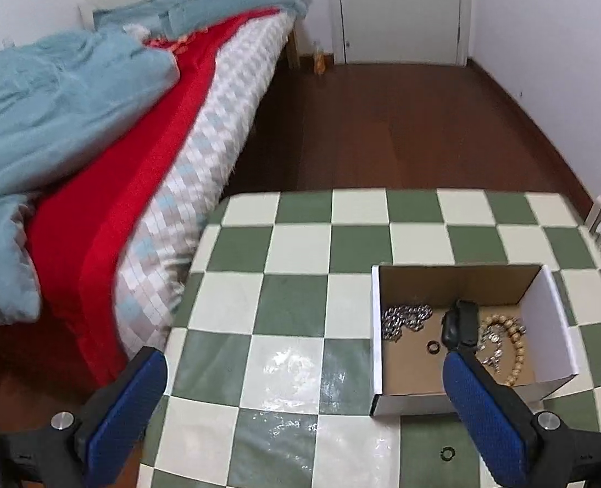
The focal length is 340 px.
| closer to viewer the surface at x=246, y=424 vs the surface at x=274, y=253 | The surface at x=246, y=424 |
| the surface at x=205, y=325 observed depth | 35.3 cm |
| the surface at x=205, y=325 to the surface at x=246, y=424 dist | 12.1 cm |
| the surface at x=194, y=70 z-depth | 81.6 cm |
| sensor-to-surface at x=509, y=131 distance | 134.8 cm |
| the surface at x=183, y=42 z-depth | 126.1 cm |
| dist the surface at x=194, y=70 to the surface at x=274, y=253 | 69.4 cm |
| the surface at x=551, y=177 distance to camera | 110.9 cm |
